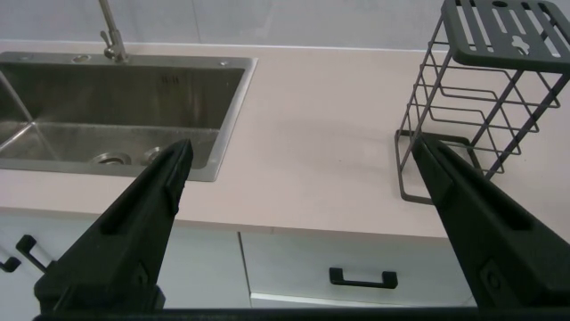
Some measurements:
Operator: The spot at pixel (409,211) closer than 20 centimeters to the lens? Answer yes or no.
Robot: No.
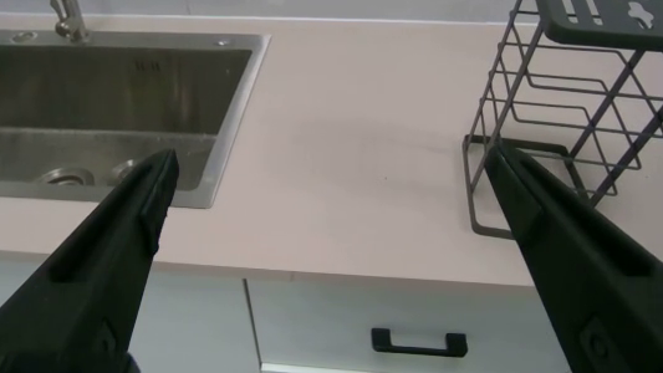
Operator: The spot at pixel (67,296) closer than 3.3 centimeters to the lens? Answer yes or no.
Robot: No.
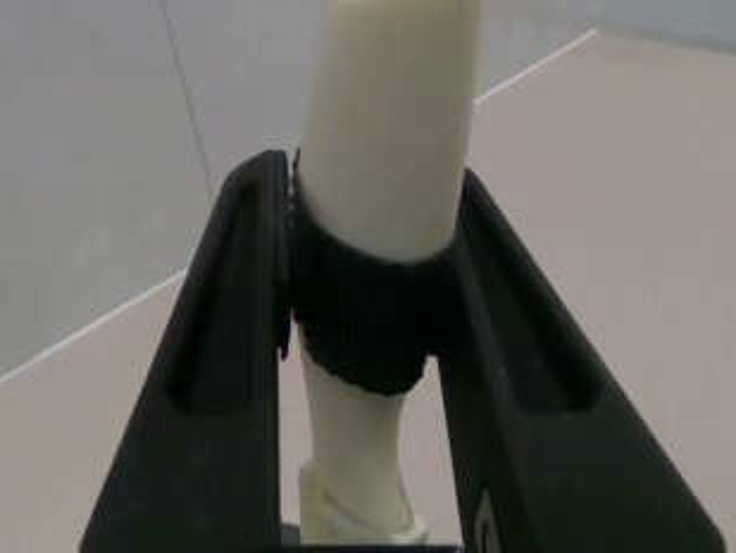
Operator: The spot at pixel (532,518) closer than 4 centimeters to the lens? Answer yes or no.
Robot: No.
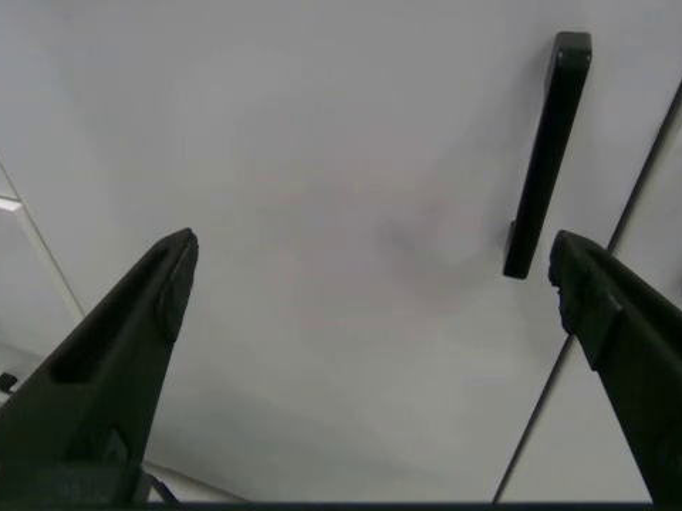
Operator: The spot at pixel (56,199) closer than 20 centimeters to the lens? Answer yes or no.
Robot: No.
